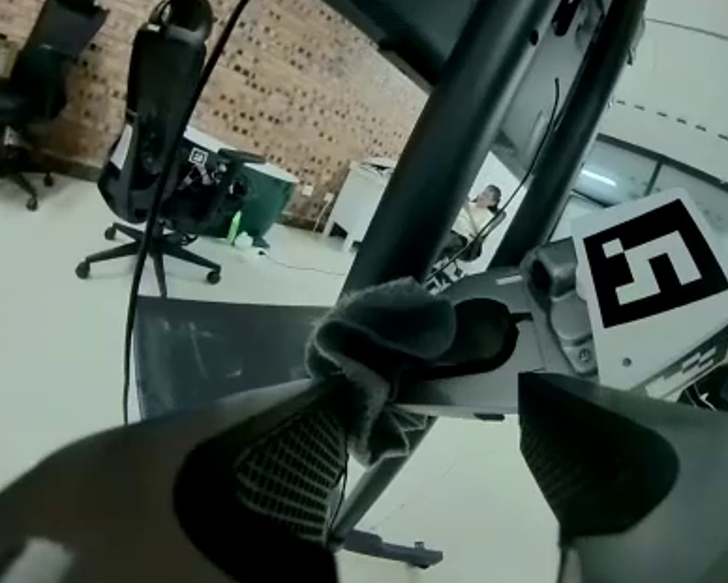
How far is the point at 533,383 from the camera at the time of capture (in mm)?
78

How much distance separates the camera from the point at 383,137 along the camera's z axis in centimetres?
276.6

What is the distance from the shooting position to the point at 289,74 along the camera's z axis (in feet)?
6.389

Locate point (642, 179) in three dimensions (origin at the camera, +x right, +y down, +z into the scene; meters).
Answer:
(3.359, -1.280, 2.220)

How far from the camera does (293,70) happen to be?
76.26 inches

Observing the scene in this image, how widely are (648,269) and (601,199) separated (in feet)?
13.039

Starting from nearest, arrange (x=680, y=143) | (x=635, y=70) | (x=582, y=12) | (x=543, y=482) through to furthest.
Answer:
(x=543, y=482)
(x=582, y=12)
(x=635, y=70)
(x=680, y=143)

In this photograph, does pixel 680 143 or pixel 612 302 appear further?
pixel 680 143

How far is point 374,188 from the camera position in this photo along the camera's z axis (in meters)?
2.601

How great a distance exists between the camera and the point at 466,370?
0.501 feet

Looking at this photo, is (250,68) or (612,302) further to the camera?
(250,68)

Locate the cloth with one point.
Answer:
[389, 327]

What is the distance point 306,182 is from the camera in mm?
2639

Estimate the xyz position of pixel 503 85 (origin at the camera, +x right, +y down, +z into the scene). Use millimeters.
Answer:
(80, -124, 128)

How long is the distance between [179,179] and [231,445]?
1.299m

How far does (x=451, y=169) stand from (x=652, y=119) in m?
3.961

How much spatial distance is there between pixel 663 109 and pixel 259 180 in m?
4.026

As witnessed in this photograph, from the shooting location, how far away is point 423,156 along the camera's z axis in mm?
154
